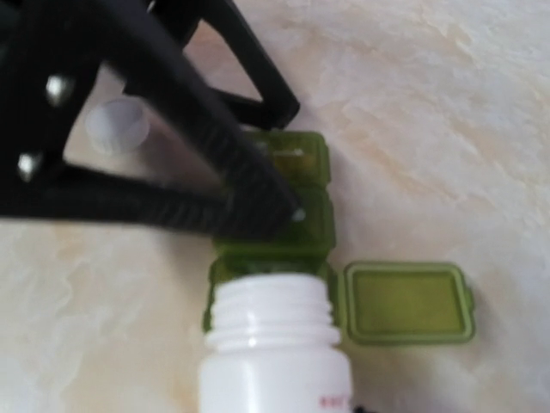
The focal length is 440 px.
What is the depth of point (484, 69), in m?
0.245
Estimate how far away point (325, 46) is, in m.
0.260
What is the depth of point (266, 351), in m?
0.081
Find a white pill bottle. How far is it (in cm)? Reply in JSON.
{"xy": [275, 344], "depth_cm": 8.3}
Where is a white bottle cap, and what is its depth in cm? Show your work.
Location: (117, 129)
Edges: (90, 138), (147, 114)
Size in pixels = sqrt((147 - 90)^2 + (138 - 114)^2) = 62 px
Physical size: about 3.0 cm
Depth = focal length * physical size / size in pixels = 440 * 3.0 / 62 = 21.3 cm
